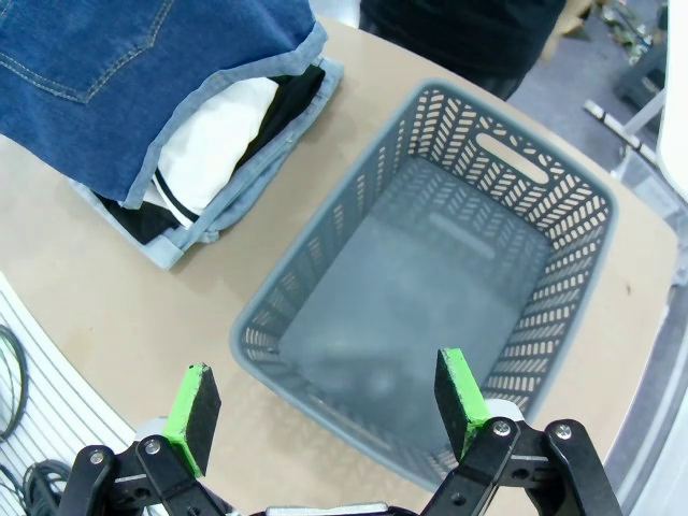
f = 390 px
Camera distance of point (485, 456)? Tell me briefly.
Answer:
Estimated at 0.084 m.
I want to know how far point (369, 466) is from the camera. Answer in a sentence.
Answer:
Its depth is about 0.359 m.
Estimate depth: point (536, 291). Answer in a sentence.
Answer:
It's roughly 0.387 m from the lens.
What is the depth value of point (348, 254)? Tell me briefly.
Answer:
Roughly 0.411 m.
From where this photo was taken, how far away is point (147, 33)? Answer in a sentence.
Answer:
Its depth is about 0.230 m.
How far into the scene is point (391, 420), counting from the camera? Tell me briefly.
Answer:
Close to 0.366 m.
